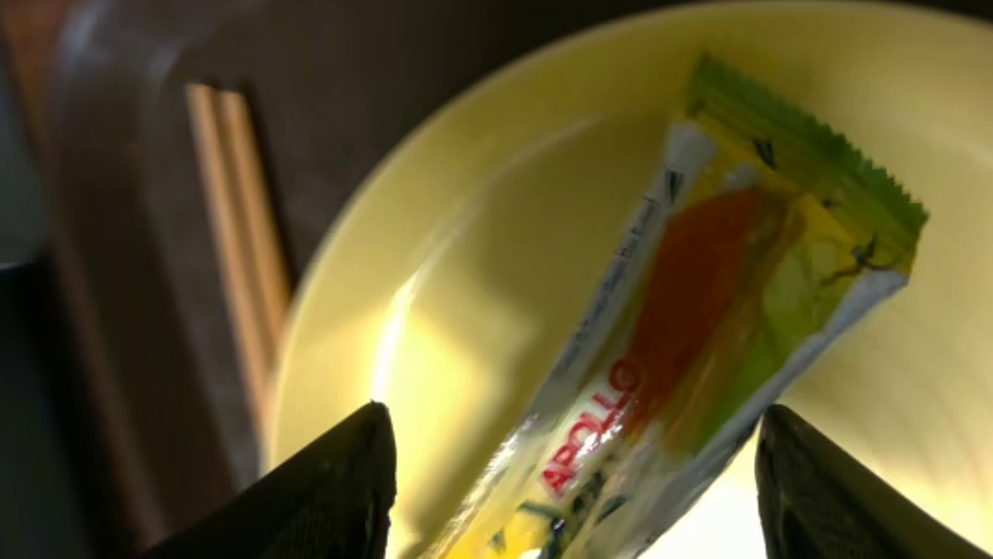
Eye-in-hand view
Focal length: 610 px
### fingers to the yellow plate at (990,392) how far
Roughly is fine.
8 cm

